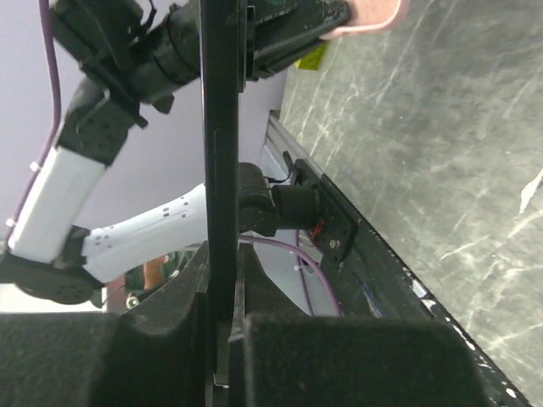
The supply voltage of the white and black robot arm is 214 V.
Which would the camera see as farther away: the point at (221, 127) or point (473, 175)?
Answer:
Point (473, 175)
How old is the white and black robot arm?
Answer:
I can't tell the arm's age from a photo.
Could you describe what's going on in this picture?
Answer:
A robot arm with white and black sections is seen from a close, tilted viewpoint, with dark gripper parts in the foreground. A grey, marble-patterned surface fills the right side, with a pale pink object and a bit of yellow-green near its upper edge. A purple cable loops around the arm, and a plain pale wall is behind it.
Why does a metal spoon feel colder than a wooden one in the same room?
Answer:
Metal conducts heat away from your hand faster than wood does.
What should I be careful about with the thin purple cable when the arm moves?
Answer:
Don't let it snag or stretch.
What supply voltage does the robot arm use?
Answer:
214 V
